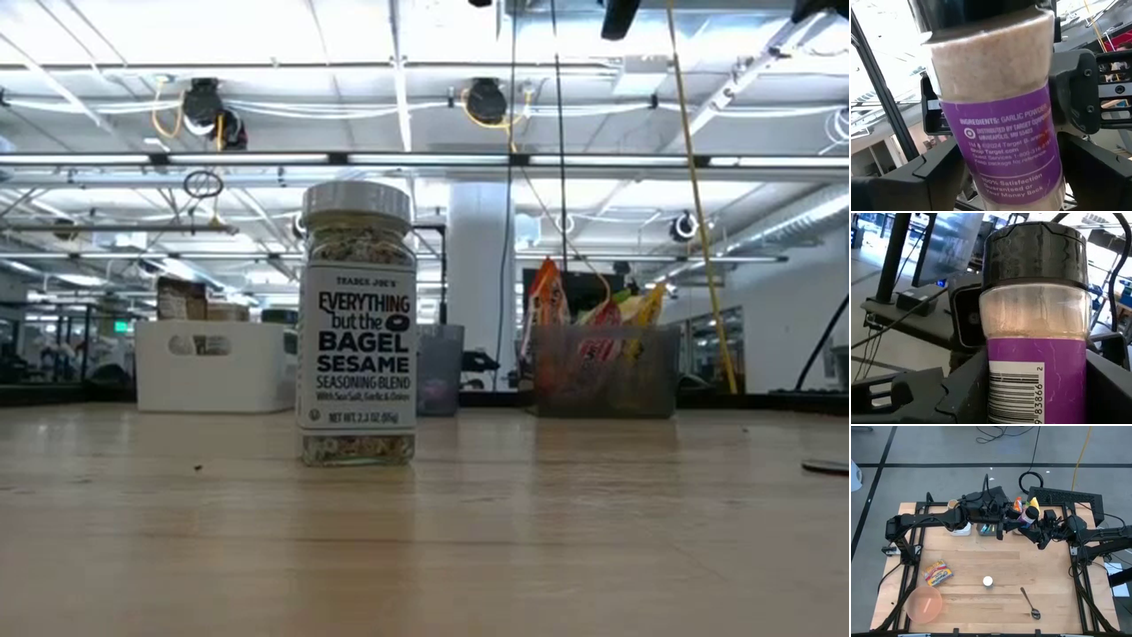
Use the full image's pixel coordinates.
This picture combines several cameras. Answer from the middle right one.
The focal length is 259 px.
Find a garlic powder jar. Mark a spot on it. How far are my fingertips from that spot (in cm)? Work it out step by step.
Where the fingertips would meet: at (1031, 358), depth ≈ 11.0 cm
Garlic powder jar: at (1035, 343), depth ≈ 8.6 cm
Forward = object depth - fingertip depth = 8.6 - 11.0 = -2.4 cm
Right of the fingertips ≈ -0.1 cm
Down from the fingertips ≈ -0.9 cm
Total distance = sqrt(forward^2 + right^2 + down^2) = sqrt((-2.4)^2 + (-0.1)^2 + (-0.9)^2) = 2.6 cm
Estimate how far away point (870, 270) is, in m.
4.688
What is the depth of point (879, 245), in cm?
528.7
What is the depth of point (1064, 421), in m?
0.084
